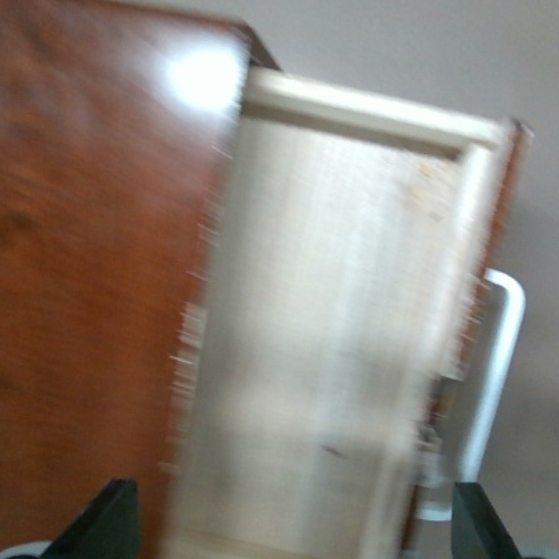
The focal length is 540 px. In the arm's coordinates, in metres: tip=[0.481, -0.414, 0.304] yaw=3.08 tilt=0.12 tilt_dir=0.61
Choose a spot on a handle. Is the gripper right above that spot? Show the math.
Handle: pixel (489, 372)
Going straight down, the gripper lands at: (343, 337)
Gap right in the image ~ 0.093 m
Gap up in the image ~ -0.016 m
Image right, in the arm's axes = (cos(yaw), sin(yaw)) = (cos(3.08), sin(3.08)) = (-0.998, 0.062)
Image up, in the arm's axes = (-sin(yaw), cos(yaw)) = (-0.062, -0.998)
Move = gap right * image right + gap up * image up = 0.093 * (-0.998, 0.062) + (-0.016) * (-0.062, -0.998) = (-0.092, 0.022) m
Target = tip + move = (0.481, -0.414) + (-0.092, 0.022) = (0.389, -0.392) m
Distance to move = sqrt((-0.092)**2 + 0.022**2) = 0.095 m
Lined up (within 0.02 m)? 0.095 >= 0.02, so no
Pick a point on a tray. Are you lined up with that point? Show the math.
Tray: pixel (339, 372)
Going straight down, the gripper lands at: (343, 337)
Gap right in the image ~ -0.004 m
Gap up in the image ~ -0.024 m
Image right, in the arm's axes = (cos(yaw), sin(yaw)) = (cos(3.08), sin(3.08)) = (-0.998, 0.062)
Image up, in the arm's axes = (-sin(yaw), cos(yaw)) = (-0.062, -0.998)
Move = gap right * image right + gap up * image up = -0.004 * (-0.998, 0.062) + (-0.024) * (-0.062, -0.998) = (0.005, 0.024) m
Target = tip + move = (0.481, -0.414) + (0.005, 0.024) = (0.486, -0.390) m
Distance to move = sqrt(0.005**2 + 0.024**2) = 0.025 m
Lined up (within 0.02 m)? 0.025 >= 0.02, so no
